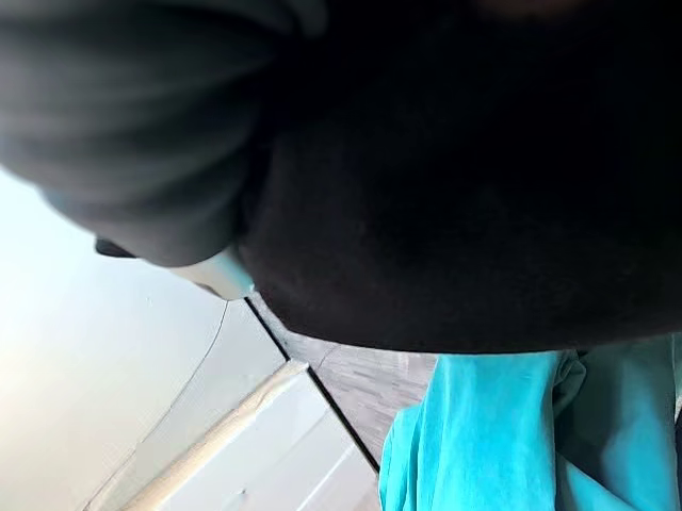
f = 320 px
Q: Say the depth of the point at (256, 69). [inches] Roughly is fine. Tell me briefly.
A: From the viewpoint of this photo, the point at (256, 69) is 3 in away.
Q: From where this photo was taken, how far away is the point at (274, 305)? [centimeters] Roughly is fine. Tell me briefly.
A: The range from the camera to the point at (274, 305) is 11 cm.
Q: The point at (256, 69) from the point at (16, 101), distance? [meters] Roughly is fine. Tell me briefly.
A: The distance separating the point at (256, 69) and the point at (16, 101) is roughly 0.05 m.
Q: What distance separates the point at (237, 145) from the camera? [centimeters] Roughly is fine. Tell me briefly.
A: In this image, the depth of the point at (237, 145) is roughly 9 cm.
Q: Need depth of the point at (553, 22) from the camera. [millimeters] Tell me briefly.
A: The camera is separated from the point at (553, 22) by 102 mm.
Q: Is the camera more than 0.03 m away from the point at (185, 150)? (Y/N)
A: Y
